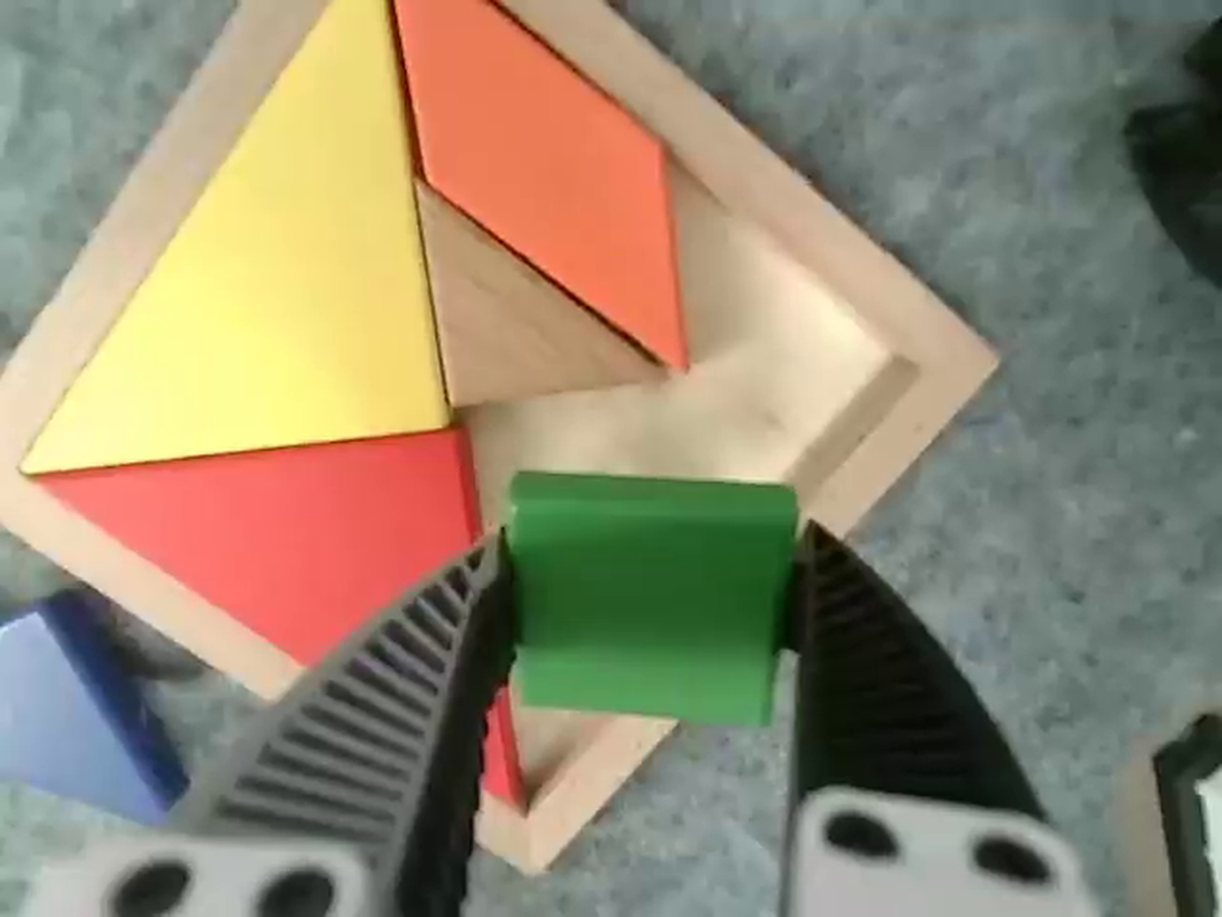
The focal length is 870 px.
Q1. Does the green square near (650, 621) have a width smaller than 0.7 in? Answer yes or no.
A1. No.

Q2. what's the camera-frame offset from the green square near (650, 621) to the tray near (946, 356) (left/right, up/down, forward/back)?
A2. 1.8 in right, then 1.4 in up, then 0.8 in forward.

